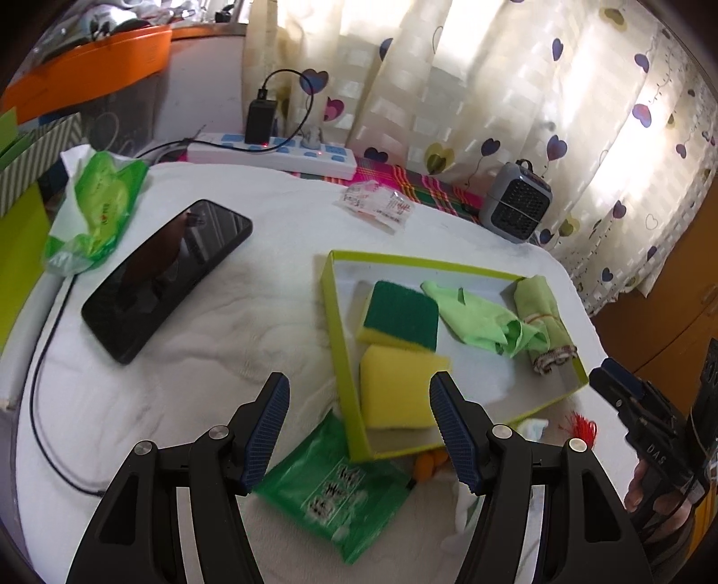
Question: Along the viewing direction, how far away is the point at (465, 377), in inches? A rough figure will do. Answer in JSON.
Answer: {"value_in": 8}

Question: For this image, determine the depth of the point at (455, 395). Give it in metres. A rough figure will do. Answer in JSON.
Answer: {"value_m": 0.09}

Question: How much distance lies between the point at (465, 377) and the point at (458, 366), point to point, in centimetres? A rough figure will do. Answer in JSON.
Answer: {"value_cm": 1}

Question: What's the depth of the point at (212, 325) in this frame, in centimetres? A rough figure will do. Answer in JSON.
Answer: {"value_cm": 18}

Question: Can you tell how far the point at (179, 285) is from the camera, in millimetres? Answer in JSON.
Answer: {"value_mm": 172}

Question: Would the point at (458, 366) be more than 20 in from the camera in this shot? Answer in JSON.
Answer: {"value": false}

